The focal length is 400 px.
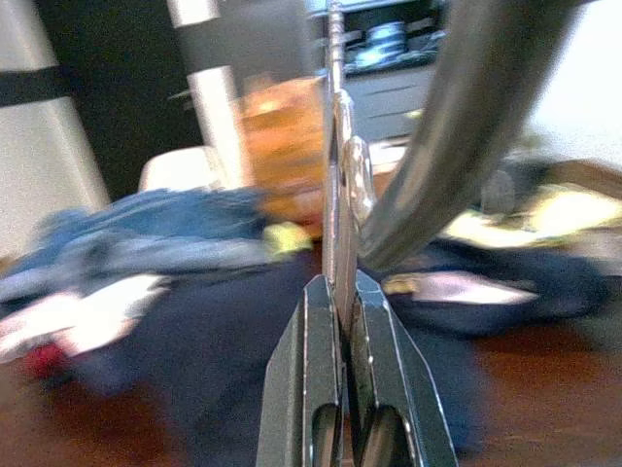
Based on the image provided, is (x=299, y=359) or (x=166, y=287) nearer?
(x=299, y=359)

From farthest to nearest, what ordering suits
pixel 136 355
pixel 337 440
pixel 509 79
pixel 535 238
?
pixel 535 238 → pixel 136 355 → pixel 337 440 → pixel 509 79

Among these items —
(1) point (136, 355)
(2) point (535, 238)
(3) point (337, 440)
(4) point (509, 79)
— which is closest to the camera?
(4) point (509, 79)

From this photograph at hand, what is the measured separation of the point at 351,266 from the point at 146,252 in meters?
0.348

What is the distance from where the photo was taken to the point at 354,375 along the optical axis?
0.076 m

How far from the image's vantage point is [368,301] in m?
0.084

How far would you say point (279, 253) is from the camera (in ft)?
1.406

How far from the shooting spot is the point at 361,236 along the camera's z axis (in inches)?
2.54

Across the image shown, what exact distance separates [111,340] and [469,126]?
1.212ft

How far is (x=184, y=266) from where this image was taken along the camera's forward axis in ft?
1.236

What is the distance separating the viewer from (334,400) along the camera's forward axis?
0.223ft

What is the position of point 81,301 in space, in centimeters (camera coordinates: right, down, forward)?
(-22.0, 6.6, 37.1)

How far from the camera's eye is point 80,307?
36.5 cm

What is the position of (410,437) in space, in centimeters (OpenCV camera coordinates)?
(1.5, 3.3, 6.3)

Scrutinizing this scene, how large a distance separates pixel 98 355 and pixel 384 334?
341mm

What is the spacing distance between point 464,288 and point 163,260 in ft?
0.996

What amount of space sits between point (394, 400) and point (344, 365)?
1.4 cm

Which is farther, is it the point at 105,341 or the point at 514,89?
the point at 105,341

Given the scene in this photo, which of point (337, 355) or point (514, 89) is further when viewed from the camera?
point (337, 355)

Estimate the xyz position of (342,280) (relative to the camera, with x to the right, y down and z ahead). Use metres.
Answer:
(0.006, 0.011, 0.087)

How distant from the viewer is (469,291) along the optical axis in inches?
16.02

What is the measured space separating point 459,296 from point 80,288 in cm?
37.4

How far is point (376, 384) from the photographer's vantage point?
0.224 feet
